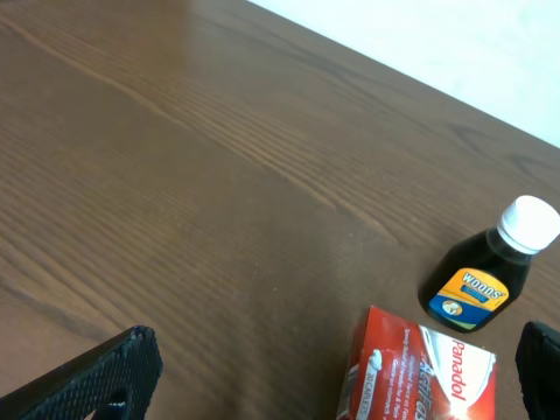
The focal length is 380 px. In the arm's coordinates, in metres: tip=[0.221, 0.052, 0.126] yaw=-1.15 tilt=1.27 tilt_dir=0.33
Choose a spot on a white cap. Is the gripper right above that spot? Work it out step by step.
White cap: at (530, 225)
Going straight down, the gripper lands: below the picture
Gap right in the picture ≈ 0.127 m
Gap up in the picture ≈ 0.103 m
Picture right, in the arm's axes = (cos(yaw), sin(yaw)) = (cos(-1.15), sin(-1.15)) = (0.408, -0.913)
Picture up, in the arm's axes = (-sin(yaw), cos(yaw)) = (0.913, 0.408)
Move = gap right × picture right + gap up × picture up = 0.127 × (0.408, -0.913) + 0.103 × (0.913, 0.408) = (0.146, -0.074) m
Target = tip + move = (0.221, 0.052) + (0.146, -0.074) = (0.367, -0.022) m
Distance to move = √(0.146² + (-0.074)²) = 0.164 m
Lined up (within 0.02 m)? 0.164 ≥ 0.02, so no
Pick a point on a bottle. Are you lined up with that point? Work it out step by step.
Bottle: at (473, 286)
Going straight down, the gripper lands: below the picture
Gap right in the picture ≈ 0.125 m
Gap up in the picture ≈ 0.100 m
Picture right, in the arm's axes = (cos(yaw), sin(yaw)) = (cos(-1.15), sin(-1.15)) = (0.408, -0.913)
Picture up, in the arm's axes = (-sin(yaw), cos(yaw)) = (0.913, 0.408)
Move = gap right × picture right + gap up × picture up = 0.125 × (0.408, -0.913) + 0.100 × (0.913, 0.408) = (0.142, -0.073) m
Target = tip + move = (0.221, 0.052) + (0.142, -0.073) = (0.363, -0.021) m
Distance to move = √(0.142² + (-0.073)²) = 0.160 m
Lined up (within 0.02 m)? 0.160 ≥ 0.02, so no
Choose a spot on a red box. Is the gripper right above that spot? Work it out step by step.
Red box: at (421, 375)
Going straight down, the gripper lands: below the picture
Gap right in the picture ≈ 0.087 m
Gap up in the picture ≈ 0.044 m
Picture right, in the arm's axes = (cos(yaw), sin(yaw)) = (cos(-1.15), sin(-1.15)) = (0.408, -0.913)
Picture up, in the arm's axes = (-sin(yaw), cos(yaw)) = (0.913, 0.408)
Move = gap right × picture right + gap up × picture up = 0.087 × (0.408, -0.913) + 0.044 × (0.913, 0.408) = (0.076, -0.061) m
Target = tip + move = (0.221, 0.052) + (0.076, -0.061) = (0.297, -0.009) m
Distance to move = √(0.076² + (-0.061)²) = 0.097 m
Lined up (within 0.02 m)? 0.097 ≥ 0.02, so no
